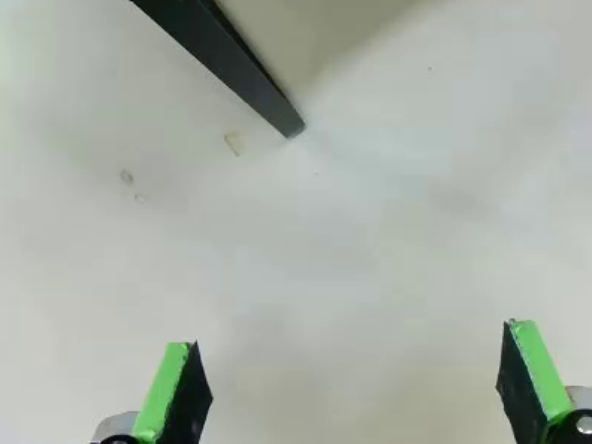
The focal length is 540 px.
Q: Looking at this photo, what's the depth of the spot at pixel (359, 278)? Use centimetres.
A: About 24.3 cm
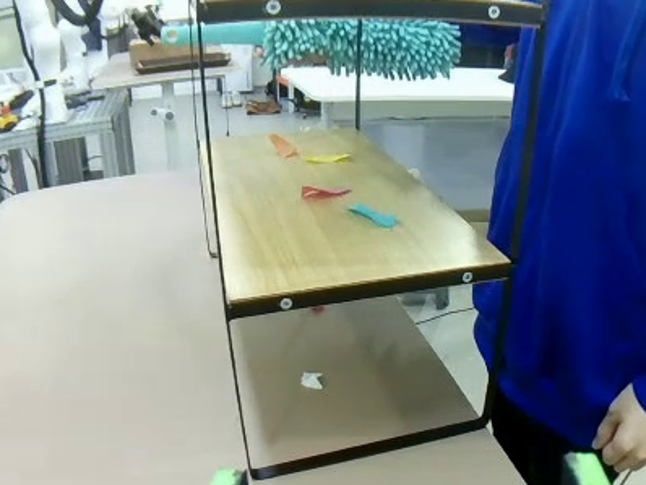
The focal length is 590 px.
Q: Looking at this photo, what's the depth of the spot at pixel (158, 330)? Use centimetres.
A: About 62.2 cm
